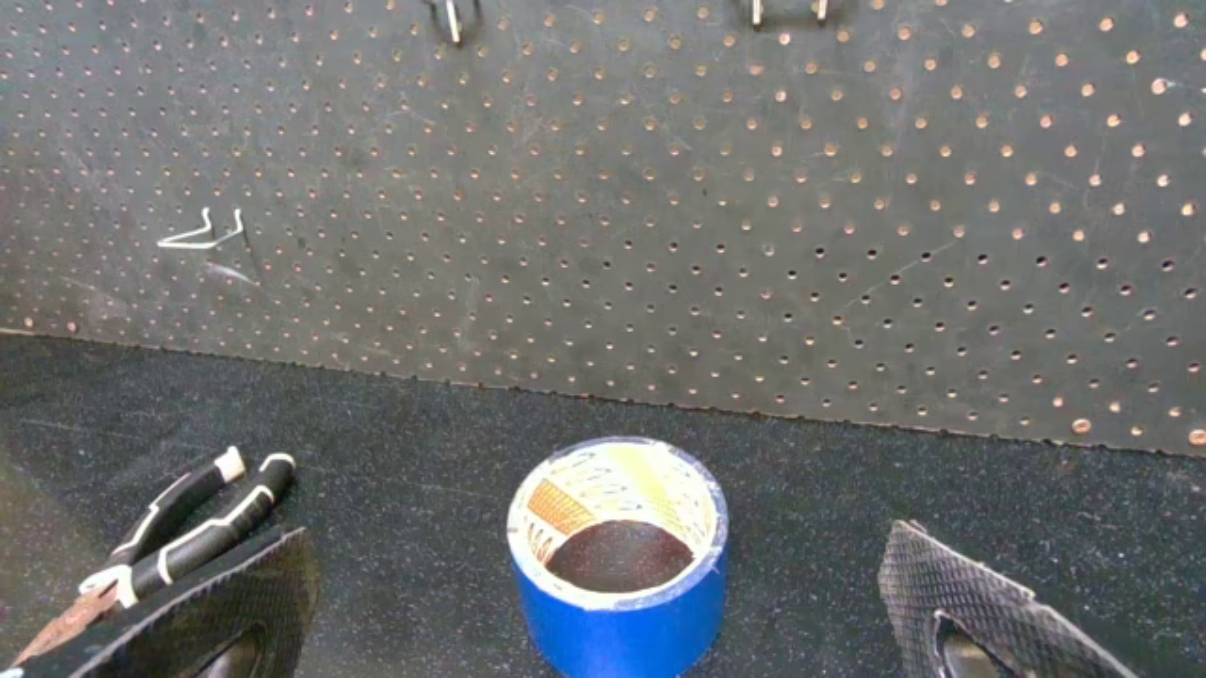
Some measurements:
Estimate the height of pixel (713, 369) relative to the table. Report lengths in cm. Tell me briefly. It's 2.9cm up.
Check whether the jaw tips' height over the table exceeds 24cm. nope
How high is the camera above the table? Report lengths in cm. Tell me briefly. The camera is at 23.5cm.
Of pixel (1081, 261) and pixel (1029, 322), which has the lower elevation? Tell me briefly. Pixel (1029, 322) is lower.
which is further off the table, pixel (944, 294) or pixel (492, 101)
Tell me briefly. Pixel (492, 101) is higher.
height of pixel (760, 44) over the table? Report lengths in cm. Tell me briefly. Its height is 20.5cm.
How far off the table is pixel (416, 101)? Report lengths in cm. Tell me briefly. Its height is 18.3cm.
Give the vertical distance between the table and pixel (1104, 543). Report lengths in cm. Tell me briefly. It's 0.0cm up.
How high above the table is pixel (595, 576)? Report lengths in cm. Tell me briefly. It's 0.0cm up.
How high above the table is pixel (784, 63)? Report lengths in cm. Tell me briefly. Its height is 19.7cm.
